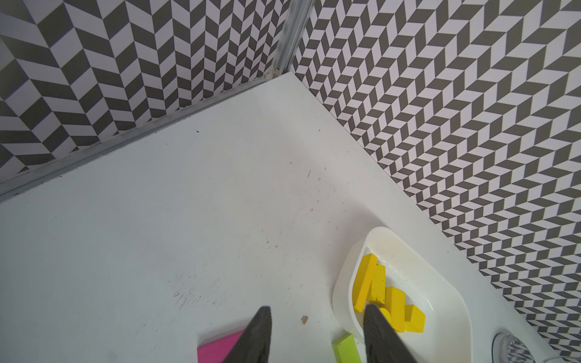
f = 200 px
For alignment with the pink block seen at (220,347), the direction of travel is left.
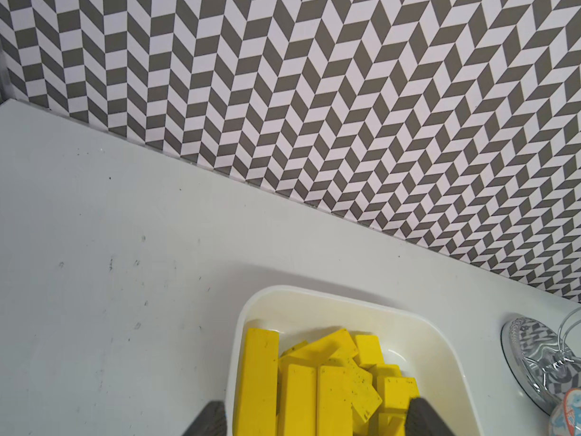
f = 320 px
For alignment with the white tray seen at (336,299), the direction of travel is right.
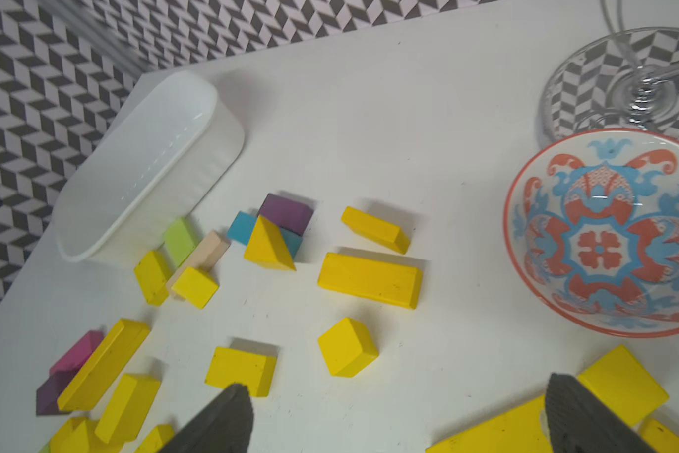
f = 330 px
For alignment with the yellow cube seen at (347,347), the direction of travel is left.
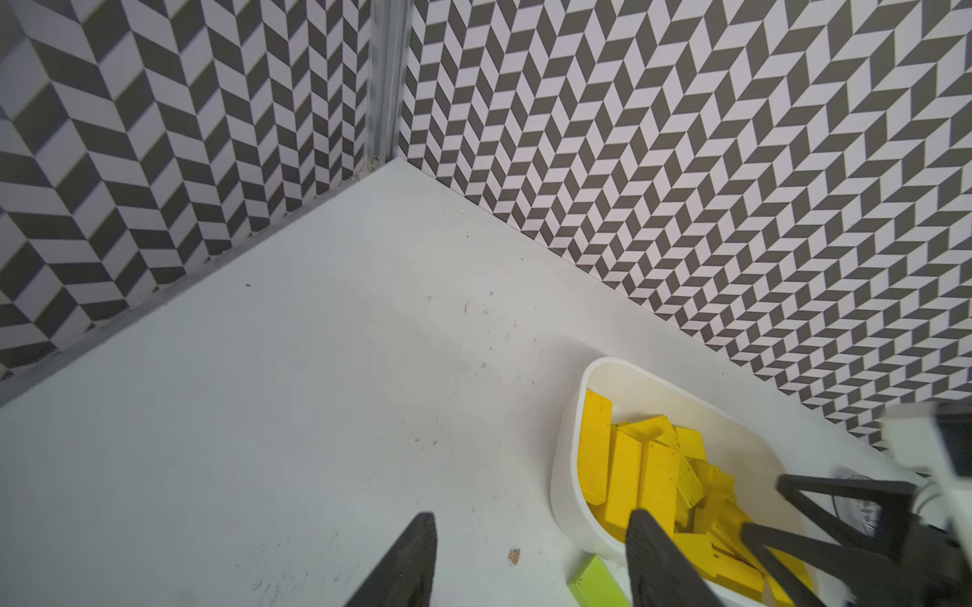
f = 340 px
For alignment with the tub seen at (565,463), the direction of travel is right.
